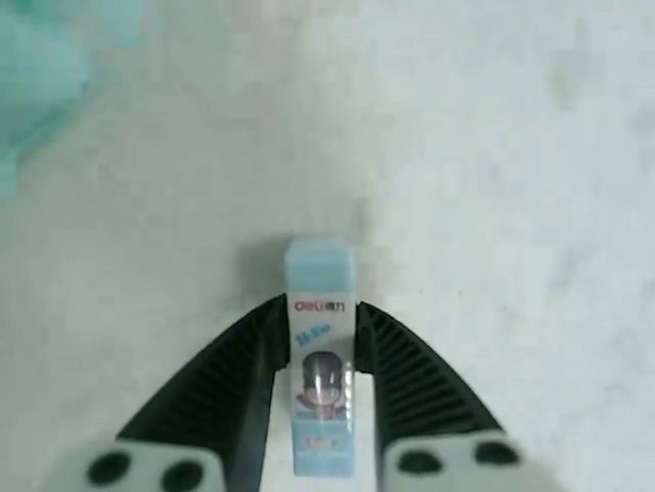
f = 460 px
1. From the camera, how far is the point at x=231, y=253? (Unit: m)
Approximately 0.150 m.
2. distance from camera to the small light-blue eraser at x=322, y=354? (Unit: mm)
I'd say 126 mm.
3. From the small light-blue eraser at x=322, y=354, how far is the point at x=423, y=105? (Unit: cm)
Just about 8.2 cm.
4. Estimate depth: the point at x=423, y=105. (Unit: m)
About 0.145 m.
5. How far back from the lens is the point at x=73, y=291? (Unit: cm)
14.7 cm, roughly.
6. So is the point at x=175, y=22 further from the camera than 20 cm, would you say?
No
